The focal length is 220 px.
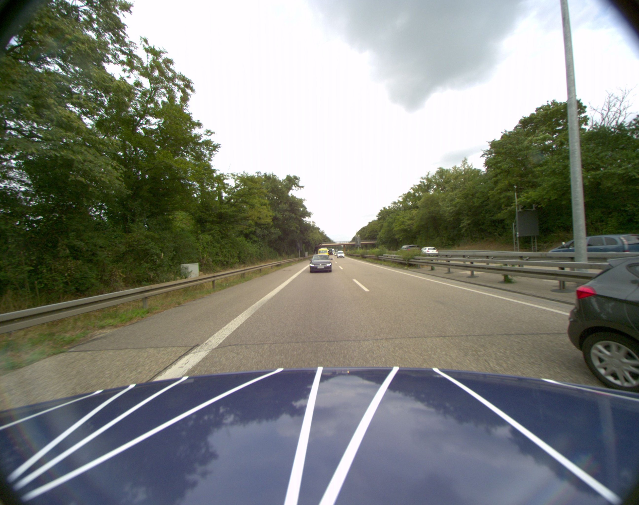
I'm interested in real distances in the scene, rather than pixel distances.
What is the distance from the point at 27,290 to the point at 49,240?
331cm

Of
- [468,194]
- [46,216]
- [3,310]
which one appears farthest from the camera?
[468,194]

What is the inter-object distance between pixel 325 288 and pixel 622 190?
27.7 metres

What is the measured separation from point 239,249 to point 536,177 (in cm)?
3280

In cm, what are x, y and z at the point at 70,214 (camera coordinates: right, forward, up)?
(-870, 780, 139)

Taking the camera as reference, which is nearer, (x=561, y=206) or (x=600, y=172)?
(x=600, y=172)

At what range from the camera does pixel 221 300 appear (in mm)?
8088

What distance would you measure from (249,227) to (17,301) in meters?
18.2

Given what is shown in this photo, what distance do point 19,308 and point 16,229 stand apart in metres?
2.30

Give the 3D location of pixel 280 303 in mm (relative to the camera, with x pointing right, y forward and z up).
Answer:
(-1337, 7546, -1617)

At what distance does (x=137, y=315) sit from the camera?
6.02 m

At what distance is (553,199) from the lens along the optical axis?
2509 cm

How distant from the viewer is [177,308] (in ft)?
23.4

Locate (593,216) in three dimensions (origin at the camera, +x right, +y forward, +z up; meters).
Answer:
(24.35, 20.06, 3.47)

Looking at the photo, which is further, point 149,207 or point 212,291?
point 149,207

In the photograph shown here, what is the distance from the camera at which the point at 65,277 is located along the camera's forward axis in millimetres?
6907

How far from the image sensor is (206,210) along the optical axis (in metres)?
18.9

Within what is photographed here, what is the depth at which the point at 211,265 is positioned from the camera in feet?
58.0

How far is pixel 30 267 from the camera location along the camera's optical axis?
6786mm

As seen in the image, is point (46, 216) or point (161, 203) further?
point (161, 203)

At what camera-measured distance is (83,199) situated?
303 inches

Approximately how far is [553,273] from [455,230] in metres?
48.0

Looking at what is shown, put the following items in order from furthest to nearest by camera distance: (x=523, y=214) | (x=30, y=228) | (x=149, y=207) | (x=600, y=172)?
(x=523, y=214)
(x=600, y=172)
(x=149, y=207)
(x=30, y=228)
